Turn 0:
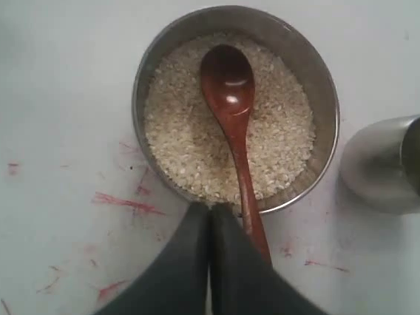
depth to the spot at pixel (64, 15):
27.7 cm
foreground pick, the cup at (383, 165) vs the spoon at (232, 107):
the spoon
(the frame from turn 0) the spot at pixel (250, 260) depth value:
8.6 cm
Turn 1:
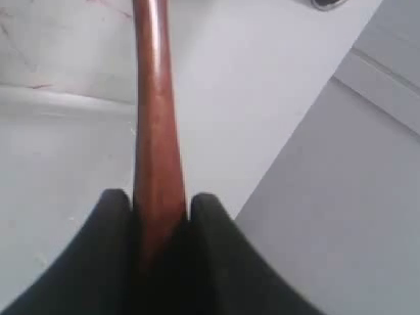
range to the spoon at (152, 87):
10.5 cm
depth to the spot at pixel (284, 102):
50.2 cm
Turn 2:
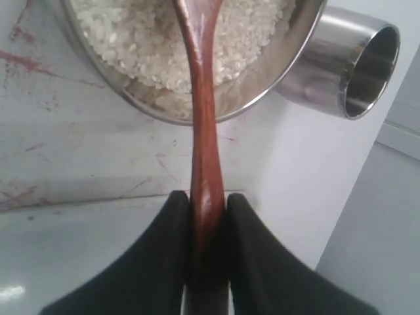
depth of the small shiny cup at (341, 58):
20.9 cm
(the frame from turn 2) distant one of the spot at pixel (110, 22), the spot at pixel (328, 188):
the spot at pixel (328, 188)
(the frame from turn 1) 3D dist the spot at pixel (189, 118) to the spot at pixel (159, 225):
27.3 cm
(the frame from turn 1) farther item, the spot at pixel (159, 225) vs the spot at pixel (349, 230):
the spot at pixel (349, 230)
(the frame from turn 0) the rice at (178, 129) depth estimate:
23.6 cm
